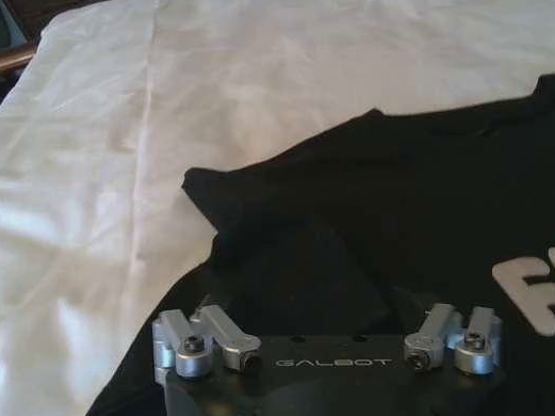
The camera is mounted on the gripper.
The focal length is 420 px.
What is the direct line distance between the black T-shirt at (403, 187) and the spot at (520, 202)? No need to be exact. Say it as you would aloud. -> three inches
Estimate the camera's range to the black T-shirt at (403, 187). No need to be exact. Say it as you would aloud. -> twelve inches
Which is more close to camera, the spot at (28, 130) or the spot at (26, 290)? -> the spot at (26, 290)
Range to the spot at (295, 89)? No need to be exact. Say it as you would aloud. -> nineteen inches
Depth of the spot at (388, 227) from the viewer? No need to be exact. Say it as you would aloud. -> eleven inches
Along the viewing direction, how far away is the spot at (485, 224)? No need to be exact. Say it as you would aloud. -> eleven inches
